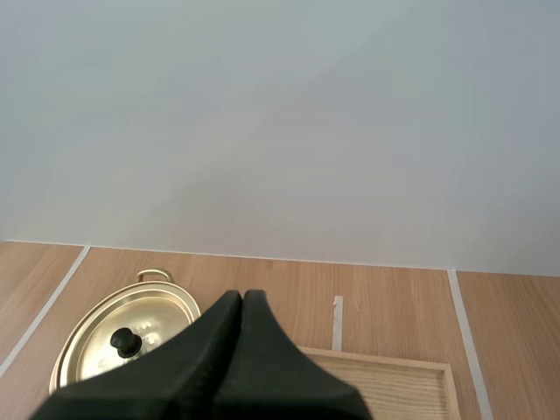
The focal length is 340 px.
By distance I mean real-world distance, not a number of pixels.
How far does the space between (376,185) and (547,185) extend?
7.34 inches

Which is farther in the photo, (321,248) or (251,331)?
(321,248)

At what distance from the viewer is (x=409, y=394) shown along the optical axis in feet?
1.25

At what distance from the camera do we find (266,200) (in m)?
0.46

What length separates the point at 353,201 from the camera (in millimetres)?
439

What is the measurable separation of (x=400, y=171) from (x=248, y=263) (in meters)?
0.28

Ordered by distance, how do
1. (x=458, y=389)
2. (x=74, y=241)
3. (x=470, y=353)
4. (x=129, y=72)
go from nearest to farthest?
(x=129, y=72) → (x=458, y=389) → (x=470, y=353) → (x=74, y=241)

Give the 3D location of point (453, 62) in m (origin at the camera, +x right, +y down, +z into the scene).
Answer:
(0.154, -0.136, 0.303)

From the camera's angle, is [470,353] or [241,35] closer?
[241,35]

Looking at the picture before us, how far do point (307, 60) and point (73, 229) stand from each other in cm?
49.7

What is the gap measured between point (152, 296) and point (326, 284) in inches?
9.59

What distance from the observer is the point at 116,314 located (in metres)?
0.42

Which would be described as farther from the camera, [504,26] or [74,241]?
[74,241]

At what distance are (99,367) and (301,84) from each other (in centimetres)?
37.5

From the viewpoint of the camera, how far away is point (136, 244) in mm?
585

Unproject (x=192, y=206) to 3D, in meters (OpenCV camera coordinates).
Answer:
(-0.129, -0.011, 0.491)

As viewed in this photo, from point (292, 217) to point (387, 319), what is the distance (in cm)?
18.9

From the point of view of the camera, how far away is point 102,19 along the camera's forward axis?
32.1 cm

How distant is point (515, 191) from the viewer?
0.39 meters

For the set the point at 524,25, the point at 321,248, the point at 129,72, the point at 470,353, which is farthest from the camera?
the point at 321,248

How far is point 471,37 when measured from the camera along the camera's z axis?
28.8 centimetres

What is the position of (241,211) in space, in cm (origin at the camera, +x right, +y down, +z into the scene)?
(-5.8, -0.3, 48.4)

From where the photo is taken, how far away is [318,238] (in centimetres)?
50.0
